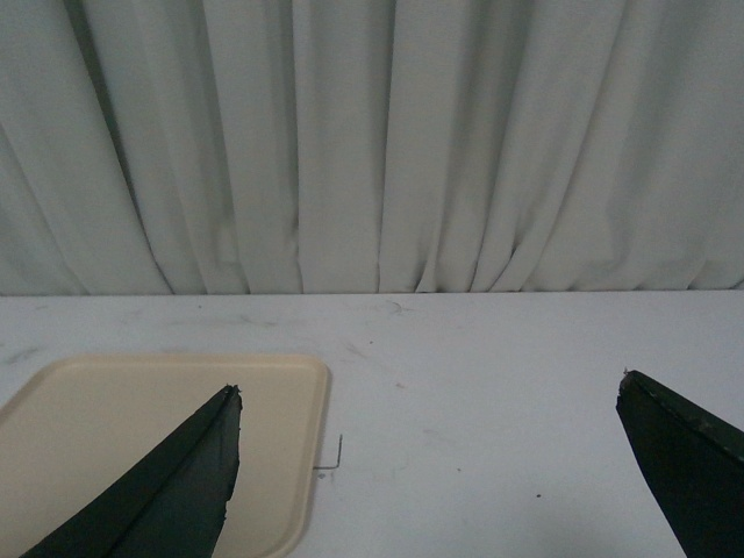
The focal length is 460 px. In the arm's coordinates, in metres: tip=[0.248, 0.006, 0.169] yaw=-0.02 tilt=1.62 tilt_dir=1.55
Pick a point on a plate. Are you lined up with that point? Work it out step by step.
Plate: pixel (141, 431)
Where the gripper would land if lowered vertically: below the picture
Error right in the picture ≈ -0.230 m
Error up in the picture ≈ 0.237 m
Picture right, in the arm's axes = (cos(yaw), sin(yaw)) = (cos(-0.02), sin(-0.02)) = (1.000, -0.020)
Picture up, in the arm's axes = (-sin(yaw), cos(yaw)) = (0.020, 1.000)
Move = error right · picture right + error up · picture up = -0.230 · (1.000, -0.020) + 0.237 · (0.020, 1.000) = (-0.225, 0.242) m
Goal = tip + move = (0.248, 0.006) + (-0.225, 0.242) = (0.023, 0.248) m
Length of the move = √((-0.225)² + 0.242²) = 0.330 m
Lined up (within 0.02 m)? 0.330 ≥ 0.02, so no
